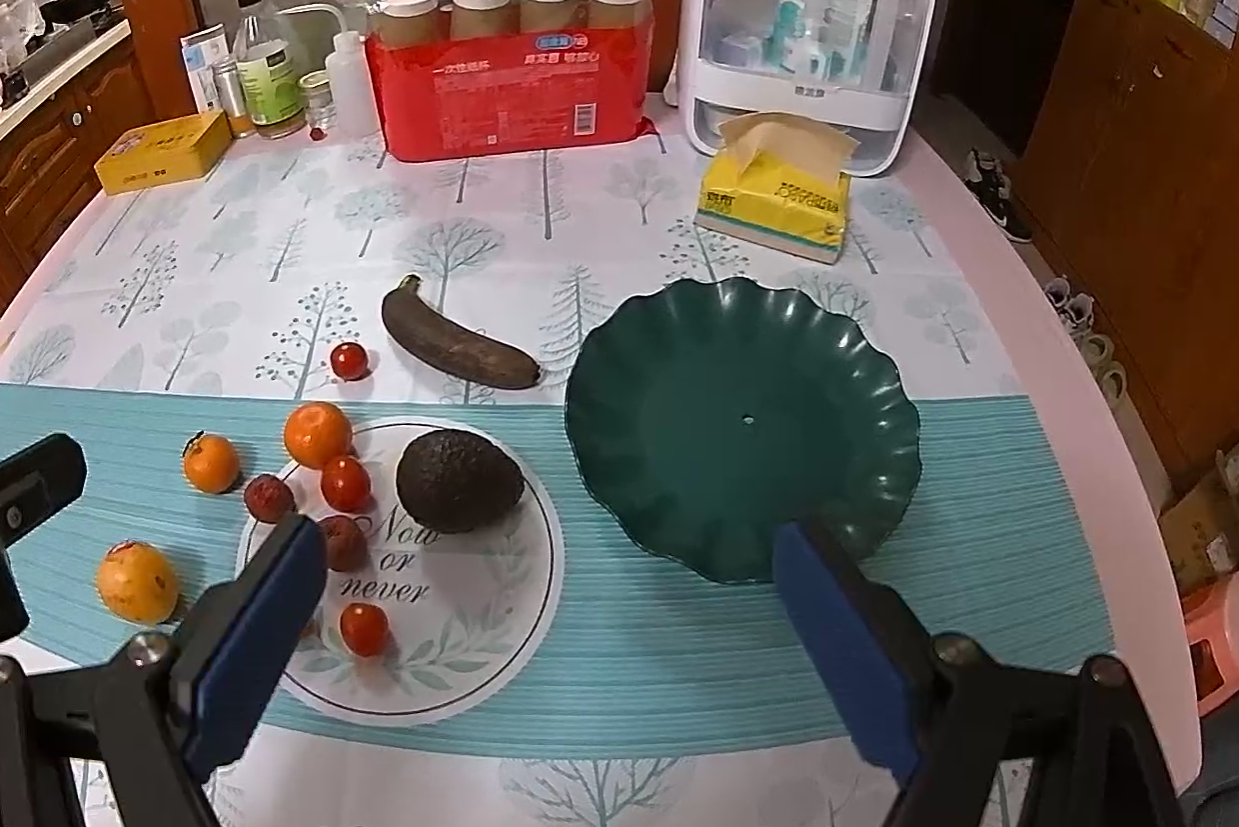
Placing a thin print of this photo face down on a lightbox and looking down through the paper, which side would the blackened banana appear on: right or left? right
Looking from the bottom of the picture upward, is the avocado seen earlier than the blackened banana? yes
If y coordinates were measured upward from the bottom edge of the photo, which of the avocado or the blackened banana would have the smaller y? the avocado
